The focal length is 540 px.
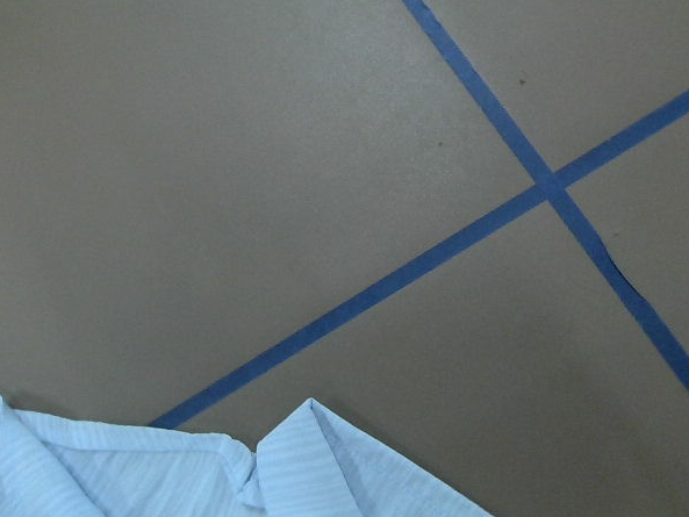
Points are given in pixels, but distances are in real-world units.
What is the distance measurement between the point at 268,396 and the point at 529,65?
0.741 feet

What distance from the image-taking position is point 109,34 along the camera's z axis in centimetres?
36.4

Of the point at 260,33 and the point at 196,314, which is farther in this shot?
the point at 260,33

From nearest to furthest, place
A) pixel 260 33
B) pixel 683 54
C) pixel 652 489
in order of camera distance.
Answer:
pixel 652 489, pixel 683 54, pixel 260 33

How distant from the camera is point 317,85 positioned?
1.040ft

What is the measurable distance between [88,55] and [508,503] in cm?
37.2

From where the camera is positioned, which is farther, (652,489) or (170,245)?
(170,245)

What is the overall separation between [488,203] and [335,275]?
3.51 inches

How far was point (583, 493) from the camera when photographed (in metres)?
0.242

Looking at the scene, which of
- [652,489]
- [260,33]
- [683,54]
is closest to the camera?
[652,489]

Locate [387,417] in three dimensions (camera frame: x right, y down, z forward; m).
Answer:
(0.021, 0.079, 0.268)

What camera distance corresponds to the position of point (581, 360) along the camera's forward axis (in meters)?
0.254

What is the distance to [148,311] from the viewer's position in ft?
1.022

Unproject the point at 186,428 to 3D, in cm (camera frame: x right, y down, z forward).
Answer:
(-8.5, 9.1, 29.0)

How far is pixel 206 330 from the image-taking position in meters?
0.300

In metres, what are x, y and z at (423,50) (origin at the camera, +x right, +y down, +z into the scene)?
(0.045, -0.119, 0.306)

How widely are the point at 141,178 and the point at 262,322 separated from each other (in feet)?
0.404

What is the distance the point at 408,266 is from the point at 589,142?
0.369ft

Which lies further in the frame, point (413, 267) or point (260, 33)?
point (260, 33)

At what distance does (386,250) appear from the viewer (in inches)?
11.24

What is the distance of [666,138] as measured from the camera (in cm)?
26.5

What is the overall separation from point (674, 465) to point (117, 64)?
15.29 inches

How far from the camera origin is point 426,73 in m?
0.303
